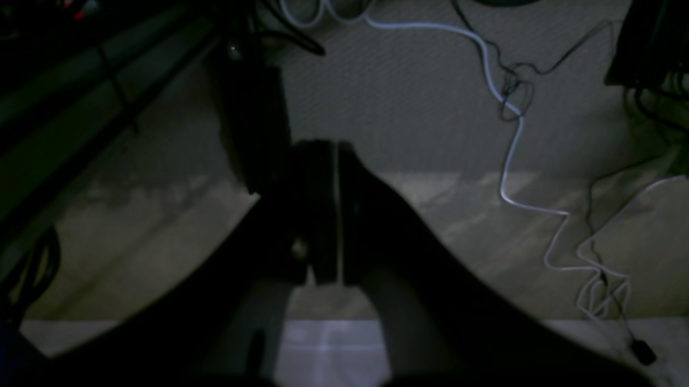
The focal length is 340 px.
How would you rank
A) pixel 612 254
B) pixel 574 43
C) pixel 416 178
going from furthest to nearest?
pixel 612 254 > pixel 416 178 > pixel 574 43

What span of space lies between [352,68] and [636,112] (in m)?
0.612

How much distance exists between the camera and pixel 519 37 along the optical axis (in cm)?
62.0

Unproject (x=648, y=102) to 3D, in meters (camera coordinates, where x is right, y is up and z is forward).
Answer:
(0.628, 0.187, 0.717)

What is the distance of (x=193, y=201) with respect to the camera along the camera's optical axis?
0.822 meters

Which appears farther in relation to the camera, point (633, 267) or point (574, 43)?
point (633, 267)

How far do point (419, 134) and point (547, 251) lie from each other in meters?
0.563

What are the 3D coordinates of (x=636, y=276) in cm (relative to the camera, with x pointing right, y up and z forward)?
(90.2, -25.7, 107.2)

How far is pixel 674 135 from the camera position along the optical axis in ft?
2.536

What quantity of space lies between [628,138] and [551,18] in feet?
1.193

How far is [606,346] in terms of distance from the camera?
3.740 feet

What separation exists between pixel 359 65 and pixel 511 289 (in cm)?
84.9

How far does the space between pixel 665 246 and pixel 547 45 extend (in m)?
0.791

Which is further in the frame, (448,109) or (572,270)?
(572,270)

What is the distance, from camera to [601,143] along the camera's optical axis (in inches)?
30.47

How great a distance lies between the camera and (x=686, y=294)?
1.148 m

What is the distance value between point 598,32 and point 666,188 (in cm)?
50.7

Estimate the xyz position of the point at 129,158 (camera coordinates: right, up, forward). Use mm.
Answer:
(-477, 78, 739)

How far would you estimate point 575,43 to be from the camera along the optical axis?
2.079 feet

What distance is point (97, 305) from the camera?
1035mm

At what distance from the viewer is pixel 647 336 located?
115.6cm

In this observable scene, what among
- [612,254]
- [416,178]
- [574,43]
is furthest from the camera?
[612,254]
